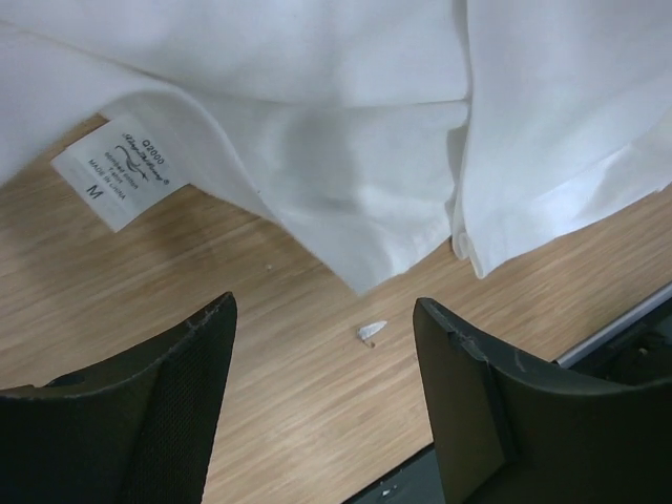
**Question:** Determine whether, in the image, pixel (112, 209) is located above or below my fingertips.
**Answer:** Above.

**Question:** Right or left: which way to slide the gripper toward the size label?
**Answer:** Left.

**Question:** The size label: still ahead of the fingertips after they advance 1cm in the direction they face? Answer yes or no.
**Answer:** Yes.

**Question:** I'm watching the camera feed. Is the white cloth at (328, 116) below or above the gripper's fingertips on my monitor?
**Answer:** Above.

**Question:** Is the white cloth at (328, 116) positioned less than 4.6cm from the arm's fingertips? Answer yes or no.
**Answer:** No.

